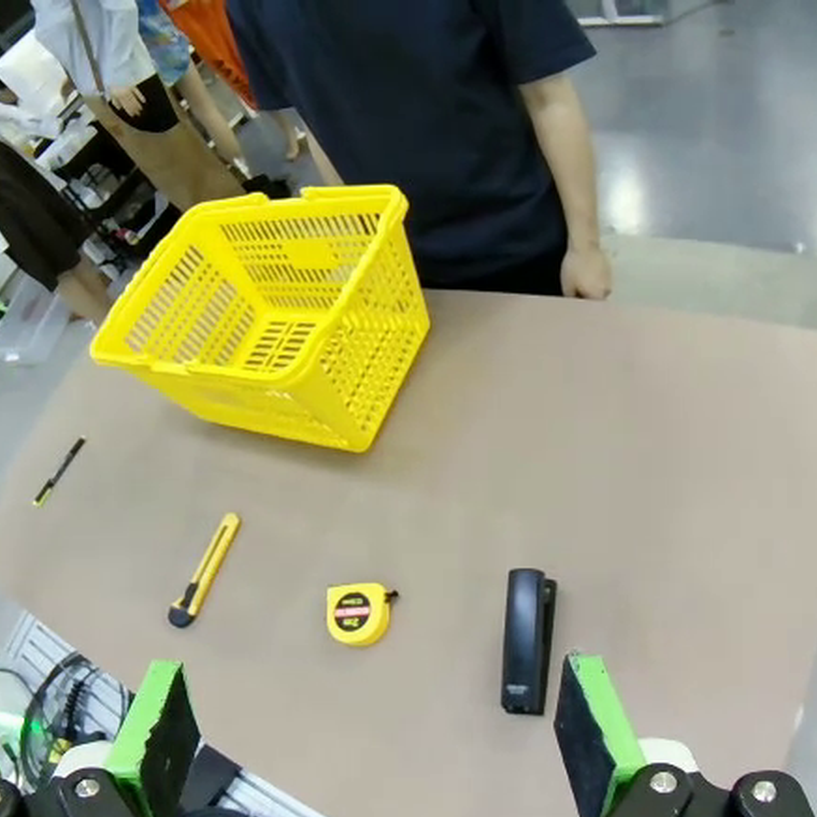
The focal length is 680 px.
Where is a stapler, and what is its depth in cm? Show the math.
Location: (528, 642)
Edges: (523, 715), (533, 569)
Apparent size = sqrt((533 - 523)^2 + (715 - 569)^2) = 146 px
Real size: about 11.8 cm
Distance = focal length * real size / apparent size = 680 * 11.8 / 146 = 55.0 cm
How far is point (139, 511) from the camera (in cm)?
86.5
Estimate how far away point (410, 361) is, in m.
0.759
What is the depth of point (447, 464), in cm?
69.0
